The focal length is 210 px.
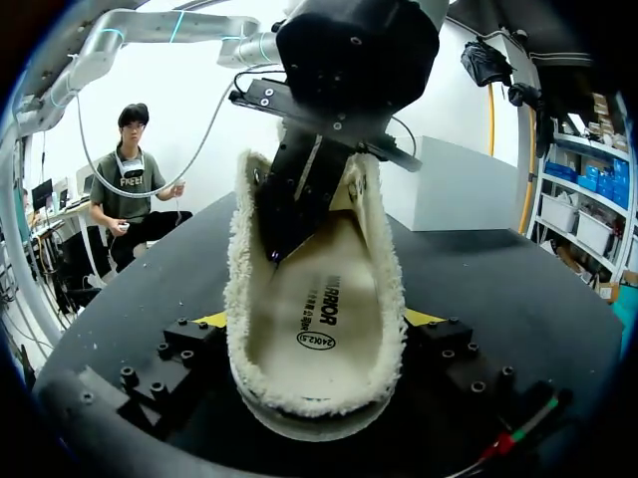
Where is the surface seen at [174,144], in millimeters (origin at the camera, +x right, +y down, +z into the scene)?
(-1185, -758, 1294)

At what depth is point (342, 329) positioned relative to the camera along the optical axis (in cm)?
9.5

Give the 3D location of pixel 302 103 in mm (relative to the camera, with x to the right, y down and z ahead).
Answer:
(-10, -80, 107)

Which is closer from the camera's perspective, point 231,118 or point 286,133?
point 286,133

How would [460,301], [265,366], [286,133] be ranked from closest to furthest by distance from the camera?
[265,366] < [286,133] < [460,301]

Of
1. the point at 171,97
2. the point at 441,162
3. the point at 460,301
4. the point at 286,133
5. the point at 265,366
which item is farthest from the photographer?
the point at 171,97

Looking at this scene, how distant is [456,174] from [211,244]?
364mm

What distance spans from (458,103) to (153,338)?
2.06m

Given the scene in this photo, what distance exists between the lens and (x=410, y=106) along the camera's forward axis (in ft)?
4.21

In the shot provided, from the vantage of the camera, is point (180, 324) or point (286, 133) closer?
point (180, 324)

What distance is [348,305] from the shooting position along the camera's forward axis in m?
0.11

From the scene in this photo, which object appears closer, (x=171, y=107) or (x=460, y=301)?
(x=460, y=301)

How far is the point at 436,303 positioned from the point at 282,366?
0.13 meters

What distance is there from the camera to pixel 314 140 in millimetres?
120

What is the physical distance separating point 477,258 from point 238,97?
0.981 ft

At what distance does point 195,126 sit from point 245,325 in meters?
1.76

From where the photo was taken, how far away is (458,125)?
50.24 inches

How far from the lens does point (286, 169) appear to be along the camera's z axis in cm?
12.7

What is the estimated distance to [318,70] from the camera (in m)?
0.08

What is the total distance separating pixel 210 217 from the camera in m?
0.34

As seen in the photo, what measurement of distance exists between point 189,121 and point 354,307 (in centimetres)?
181.3

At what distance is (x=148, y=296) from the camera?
0.430 ft

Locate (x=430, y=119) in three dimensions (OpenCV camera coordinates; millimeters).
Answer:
(875, -931, 1306)
